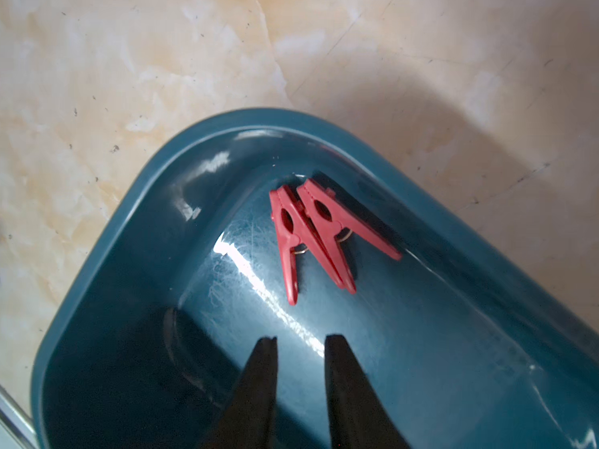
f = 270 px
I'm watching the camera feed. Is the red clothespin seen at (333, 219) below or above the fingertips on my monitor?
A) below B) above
B
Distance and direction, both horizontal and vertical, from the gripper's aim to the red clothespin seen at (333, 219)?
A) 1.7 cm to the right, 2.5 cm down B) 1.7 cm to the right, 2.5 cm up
B
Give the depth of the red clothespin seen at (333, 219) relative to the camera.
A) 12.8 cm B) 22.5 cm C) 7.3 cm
A
